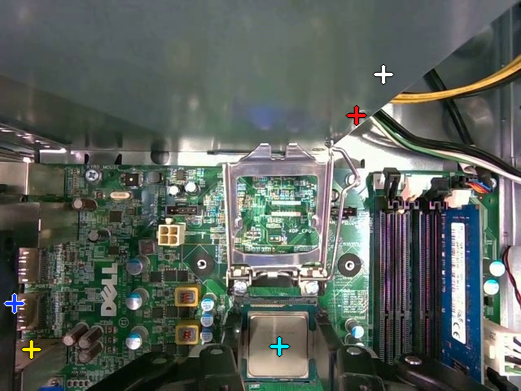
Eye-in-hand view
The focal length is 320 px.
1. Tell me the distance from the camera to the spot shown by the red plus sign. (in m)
0.103
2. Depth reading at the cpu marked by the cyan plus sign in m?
0.154
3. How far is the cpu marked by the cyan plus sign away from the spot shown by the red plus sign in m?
0.112
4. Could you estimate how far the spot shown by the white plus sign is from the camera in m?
0.071
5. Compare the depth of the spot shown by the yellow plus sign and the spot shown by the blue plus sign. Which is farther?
spot shown by the yellow plus sign
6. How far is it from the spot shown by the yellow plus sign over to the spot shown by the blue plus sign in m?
0.049
